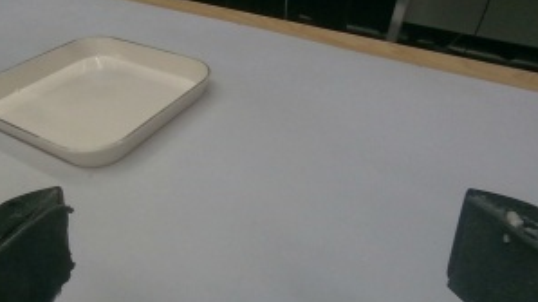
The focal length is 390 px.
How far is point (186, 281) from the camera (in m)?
0.19
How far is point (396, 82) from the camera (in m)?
0.35
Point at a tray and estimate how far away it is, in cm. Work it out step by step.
Position in the image: (83, 100)
Edges: (14, 135), (192, 58)
Apparent size = √((192 - 14)² + (135 - 58)²) = 194 px
Real size ≈ 15.5 cm
Depth = focal length × real size / apparent size = 390 × 15.5 / 194 = 31.2 cm
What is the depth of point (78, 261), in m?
0.20
